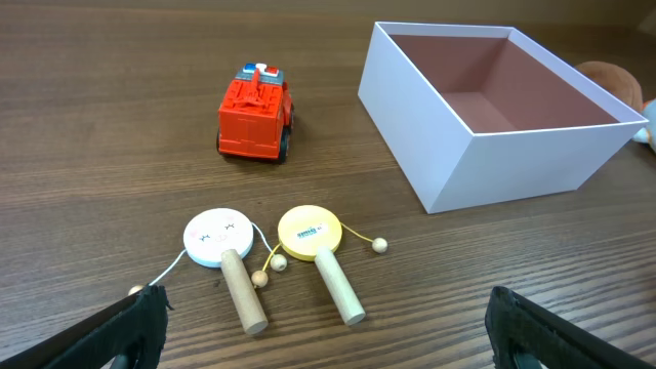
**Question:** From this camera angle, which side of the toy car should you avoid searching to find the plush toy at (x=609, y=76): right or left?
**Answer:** left

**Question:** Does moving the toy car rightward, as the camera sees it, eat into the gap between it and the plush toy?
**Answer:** yes

